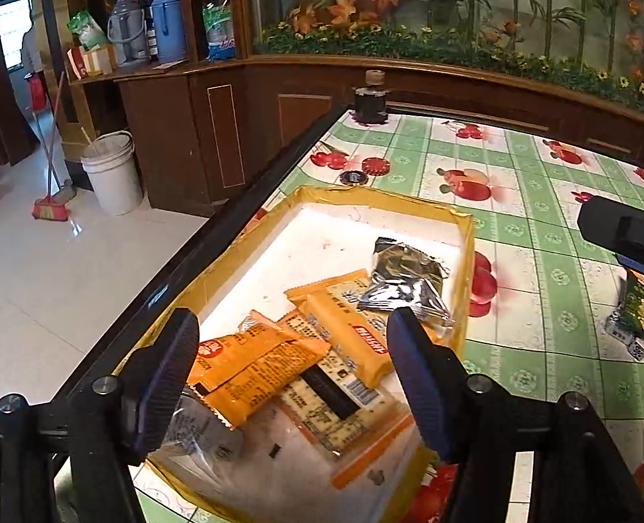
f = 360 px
For this image, determine the depth of the spot at pixel [459, 93]. Measure in cm. Answer in a sentence.

In camera coordinates, the spot at pixel [459, 93] has a depth of 111.1 cm.

I'd like the distance from the camera to the spot at pixel [335, 148]. Measure in cm. Answer in a sentence.

The range from the camera to the spot at pixel [335, 148] is 51.8 cm.

depth of the spot at pixel [313, 240]
Measure in cm. Answer in a sentence.

From the viewpoint of this photo, the spot at pixel [313, 240] is 35.3 cm away.

How far apart, point to point, are the spot at pixel [435, 168] and the spot at pixel [200, 387], in cm? Answer in a sentence.

The distance separating the spot at pixel [435, 168] and the spot at pixel [200, 387] is roughly 41.9 cm.

